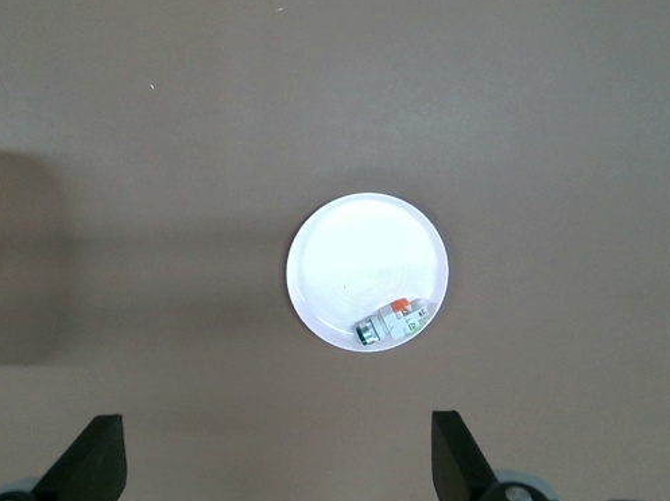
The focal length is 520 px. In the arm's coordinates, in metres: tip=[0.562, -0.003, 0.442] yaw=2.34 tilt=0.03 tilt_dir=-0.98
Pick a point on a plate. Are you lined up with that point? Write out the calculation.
Plate: pixel (366, 251)
Spot straight below the gripper: (311, 241)
Gap right in the image ≈ 0.062 m
Gap up in the image ≈ -0.012 m
Image right, in the arm's axes = (cos(yaw), sin(yaw)) = (cos(2.34), sin(2.34)) = (-0.696, 0.718)
Image up, in the arm's axes = (-sin(yaw), cos(yaw)) = (-0.718, -0.696)
Move = gap right × image right + gap up × image up = 0.062 × (-0.696, 0.718) + (-0.012) × (-0.718, -0.696) = (-0.035, 0.053) m
Goal = tip + move = (0.562, -0.003) + (-0.035, 0.053) = (0.527, 0.050) m
Distance to move = √((-0.035)² + 0.053²) = 0.064 m
Lined up (within 0.02 m)? 0.064 ≥ 0.02, so no
